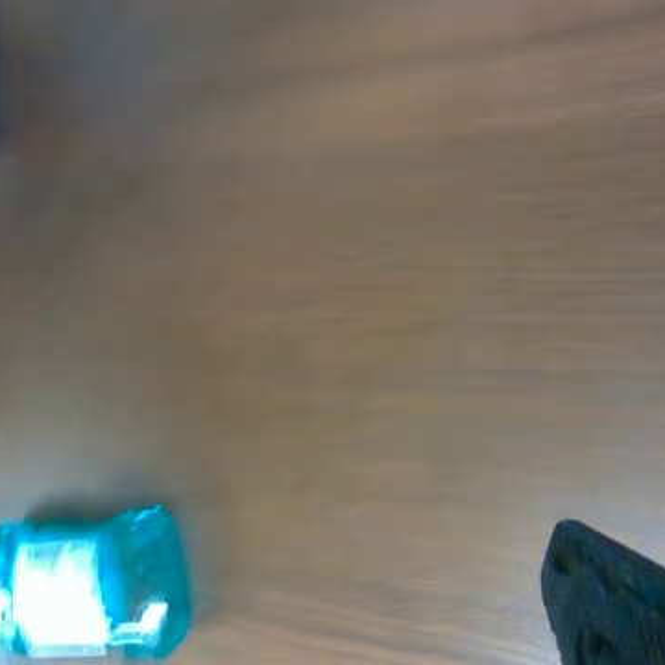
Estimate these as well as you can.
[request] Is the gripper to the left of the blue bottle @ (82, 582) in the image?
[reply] Nope.
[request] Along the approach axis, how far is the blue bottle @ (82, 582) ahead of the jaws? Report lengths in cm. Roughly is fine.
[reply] 16
